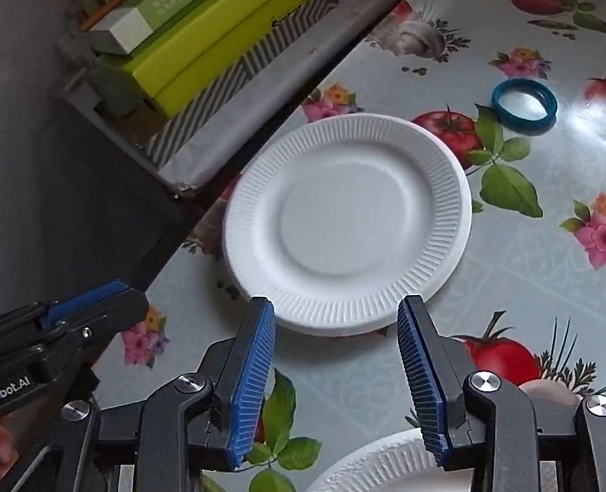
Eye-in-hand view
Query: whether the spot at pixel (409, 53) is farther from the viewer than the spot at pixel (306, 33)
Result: no
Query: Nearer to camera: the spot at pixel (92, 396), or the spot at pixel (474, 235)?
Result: the spot at pixel (474, 235)
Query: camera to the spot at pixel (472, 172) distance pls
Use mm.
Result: 257 millimetres
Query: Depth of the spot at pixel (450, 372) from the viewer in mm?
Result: 83 millimetres
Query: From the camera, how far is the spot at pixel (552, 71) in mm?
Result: 269 millimetres
